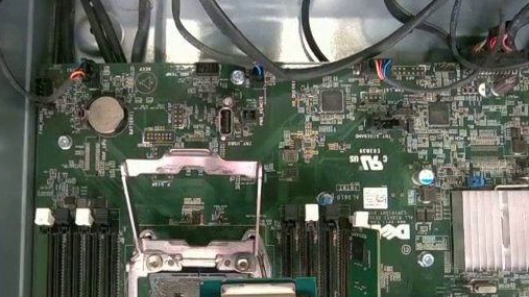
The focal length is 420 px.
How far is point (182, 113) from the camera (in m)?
0.225
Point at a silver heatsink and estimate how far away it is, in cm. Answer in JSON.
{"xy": [501, 225], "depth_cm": 20.7}
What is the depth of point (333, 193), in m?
0.222
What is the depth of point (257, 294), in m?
0.157
